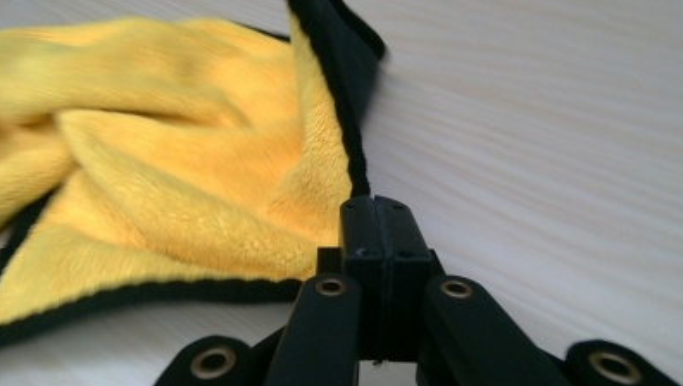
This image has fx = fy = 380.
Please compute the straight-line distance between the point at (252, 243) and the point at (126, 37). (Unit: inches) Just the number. 6.2
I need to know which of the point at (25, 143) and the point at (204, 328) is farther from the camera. point at (25, 143)
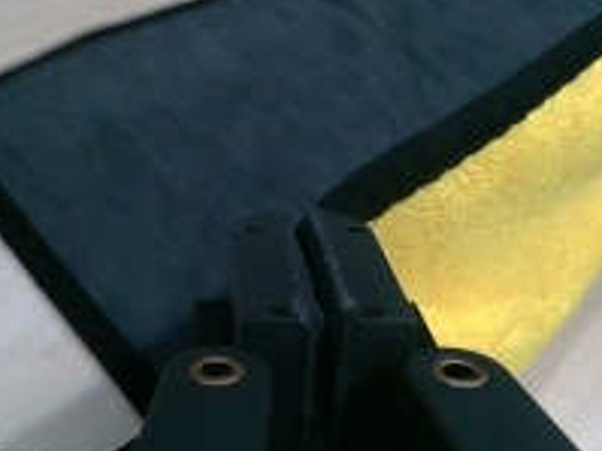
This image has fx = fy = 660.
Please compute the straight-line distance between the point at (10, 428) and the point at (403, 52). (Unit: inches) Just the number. 8.9
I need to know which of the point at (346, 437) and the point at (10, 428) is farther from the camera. point at (10, 428)
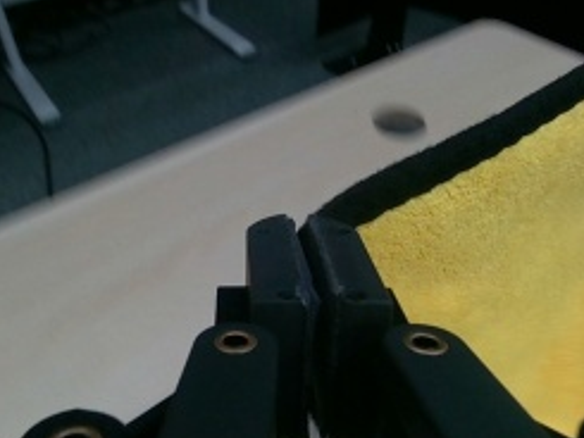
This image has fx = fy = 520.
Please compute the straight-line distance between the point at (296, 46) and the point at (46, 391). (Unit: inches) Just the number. 76.4
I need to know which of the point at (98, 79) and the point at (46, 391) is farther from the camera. point at (98, 79)
